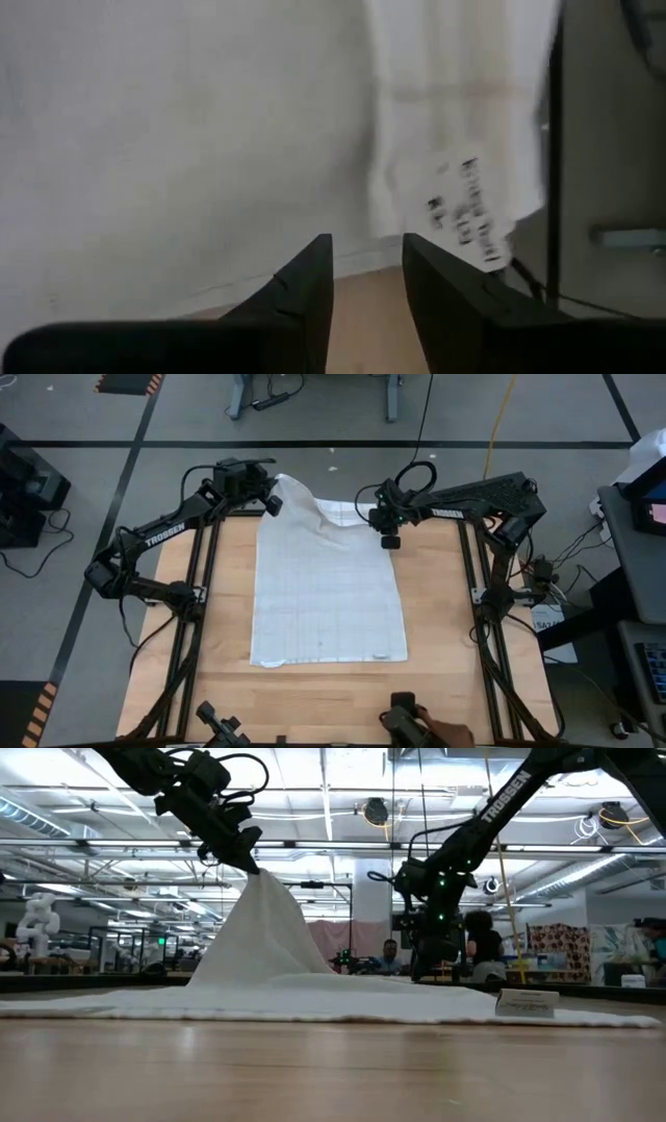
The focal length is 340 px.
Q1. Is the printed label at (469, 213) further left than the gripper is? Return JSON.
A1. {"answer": false}

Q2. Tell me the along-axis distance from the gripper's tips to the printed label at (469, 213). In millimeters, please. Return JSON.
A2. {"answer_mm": 43}

